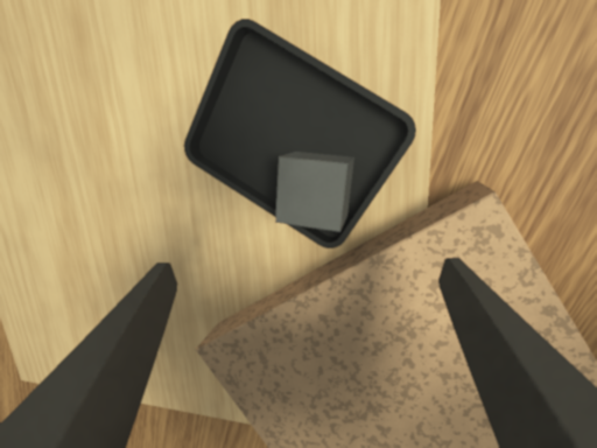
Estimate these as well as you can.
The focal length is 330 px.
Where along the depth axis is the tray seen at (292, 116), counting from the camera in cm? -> 18.1
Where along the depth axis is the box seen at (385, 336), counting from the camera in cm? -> 17.2
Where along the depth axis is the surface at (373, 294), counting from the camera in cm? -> 16.7
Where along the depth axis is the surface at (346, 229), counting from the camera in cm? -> 18.0
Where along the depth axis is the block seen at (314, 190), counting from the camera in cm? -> 15.5
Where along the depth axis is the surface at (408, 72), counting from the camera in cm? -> 16.4
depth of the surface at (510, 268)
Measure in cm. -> 14.7
